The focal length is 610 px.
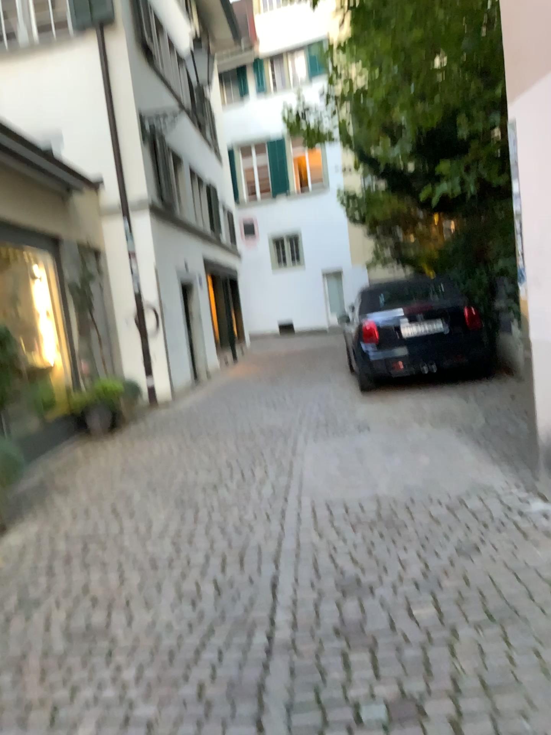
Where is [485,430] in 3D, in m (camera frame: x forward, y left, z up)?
(4.97, -1.71, -0.58)

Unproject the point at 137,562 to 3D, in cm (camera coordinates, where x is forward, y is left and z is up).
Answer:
(320, 71, -106)

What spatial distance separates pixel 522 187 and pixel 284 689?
8.71 feet

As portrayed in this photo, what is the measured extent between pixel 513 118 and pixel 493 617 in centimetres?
248

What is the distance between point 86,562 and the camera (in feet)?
10.7

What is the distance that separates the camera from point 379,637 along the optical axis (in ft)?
7.48

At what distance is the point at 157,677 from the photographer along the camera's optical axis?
2182 mm

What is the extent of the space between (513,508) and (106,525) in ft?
7.83

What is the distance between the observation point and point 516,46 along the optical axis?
3078 millimetres

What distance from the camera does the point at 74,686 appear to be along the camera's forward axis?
2172 mm

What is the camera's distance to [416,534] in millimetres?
3156

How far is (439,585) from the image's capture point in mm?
2592

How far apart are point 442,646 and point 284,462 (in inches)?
109

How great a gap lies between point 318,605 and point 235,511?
1362 mm

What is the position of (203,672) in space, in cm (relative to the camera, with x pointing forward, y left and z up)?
(219, 25, -112)

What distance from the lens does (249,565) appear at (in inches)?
120

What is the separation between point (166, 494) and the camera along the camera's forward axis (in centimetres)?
432
